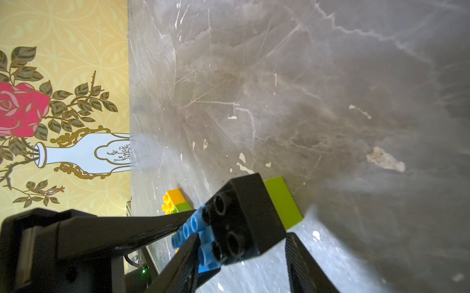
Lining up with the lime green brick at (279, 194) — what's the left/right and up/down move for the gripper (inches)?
1.0 to the right / 0.4 up

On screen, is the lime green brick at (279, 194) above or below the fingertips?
above

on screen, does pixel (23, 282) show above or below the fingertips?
below

